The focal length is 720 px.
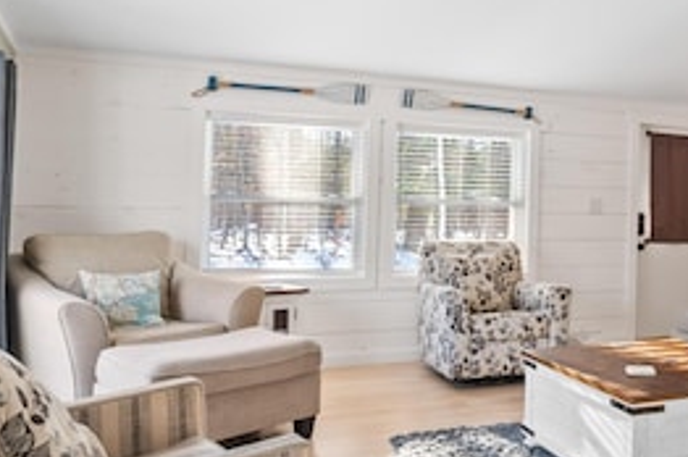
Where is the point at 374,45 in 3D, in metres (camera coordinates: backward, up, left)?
(-4.70, 1.14, -0.23)

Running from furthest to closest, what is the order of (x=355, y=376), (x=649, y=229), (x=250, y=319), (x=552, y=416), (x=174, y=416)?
1. (x=649, y=229)
2. (x=355, y=376)
3. (x=250, y=319)
4. (x=552, y=416)
5. (x=174, y=416)

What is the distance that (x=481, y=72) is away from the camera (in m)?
5.07

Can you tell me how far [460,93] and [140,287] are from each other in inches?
105

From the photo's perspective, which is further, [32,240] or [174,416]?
[32,240]

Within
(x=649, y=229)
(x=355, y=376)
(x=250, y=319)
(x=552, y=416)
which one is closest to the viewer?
(x=552, y=416)

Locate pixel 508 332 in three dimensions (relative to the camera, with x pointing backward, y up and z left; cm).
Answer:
(-430, -64, -102)

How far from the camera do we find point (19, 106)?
4.88 meters

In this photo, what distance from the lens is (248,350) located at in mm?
3057

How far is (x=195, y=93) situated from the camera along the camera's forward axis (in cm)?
502

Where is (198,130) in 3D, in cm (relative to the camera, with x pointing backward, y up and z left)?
(-503, 62, 88)

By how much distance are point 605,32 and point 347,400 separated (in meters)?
2.73

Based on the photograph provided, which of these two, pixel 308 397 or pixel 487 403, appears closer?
pixel 308 397

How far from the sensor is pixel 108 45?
4.85 meters

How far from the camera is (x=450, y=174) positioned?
542 cm

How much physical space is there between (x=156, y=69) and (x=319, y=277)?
1.67 m

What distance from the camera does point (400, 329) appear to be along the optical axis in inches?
206

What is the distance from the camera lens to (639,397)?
7.39 feet

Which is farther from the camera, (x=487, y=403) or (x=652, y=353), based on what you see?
(x=487, y=403)

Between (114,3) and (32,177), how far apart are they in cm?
127

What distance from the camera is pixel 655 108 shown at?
18.5 ft

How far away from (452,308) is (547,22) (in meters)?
1.82

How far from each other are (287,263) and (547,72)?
2.28 meters
